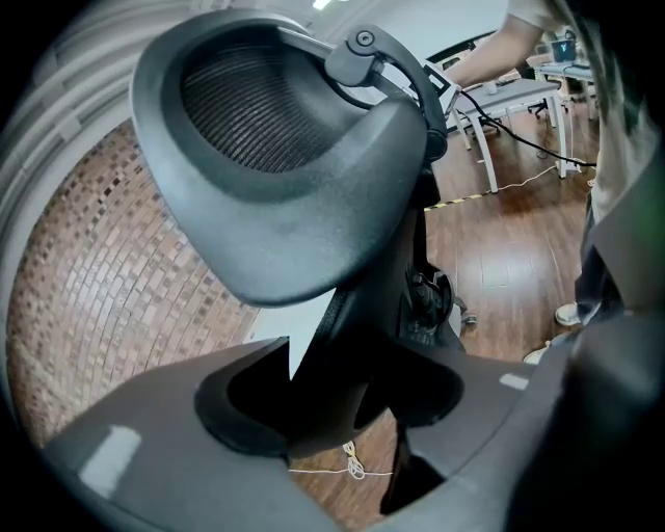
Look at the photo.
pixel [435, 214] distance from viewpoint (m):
1.353
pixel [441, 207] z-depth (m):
1.349
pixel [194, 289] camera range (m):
0.688
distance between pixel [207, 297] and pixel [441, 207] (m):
2.044
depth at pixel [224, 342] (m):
0.753
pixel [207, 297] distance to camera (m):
0.728
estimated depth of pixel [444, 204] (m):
1.334
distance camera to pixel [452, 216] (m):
1.196
